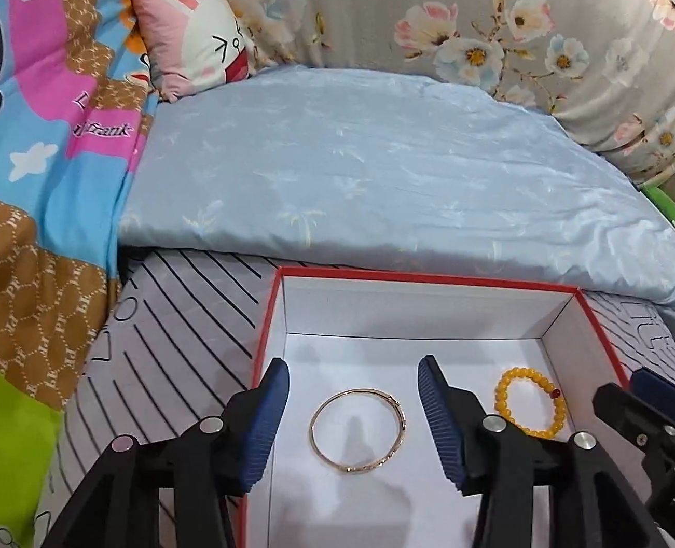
Give the pixel coordinates of the pink pillow.
(191, 42)

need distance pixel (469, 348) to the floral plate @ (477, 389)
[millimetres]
can't see any floral plate

Compute the depth of pixel (150, 453) in camera coordinates. [millimetres]
68

Tell me the distance from the viewpoint to the folded light-blue quilt @ (377, 177). [millimetres]
348

Point to the red-rimmed white box, then give the depth in millimetres.
(274, 317), 170 mm

